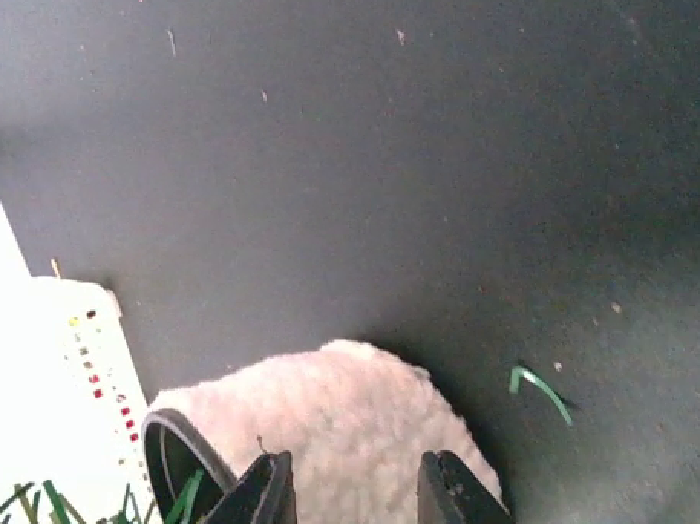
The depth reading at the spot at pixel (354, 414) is 5.8 inches.
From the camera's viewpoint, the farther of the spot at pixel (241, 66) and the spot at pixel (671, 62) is the spot at pixel (241, 66).
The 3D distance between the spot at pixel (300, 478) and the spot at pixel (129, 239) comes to 10.3 inches.
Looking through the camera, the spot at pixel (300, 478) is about 5.2 inches away.
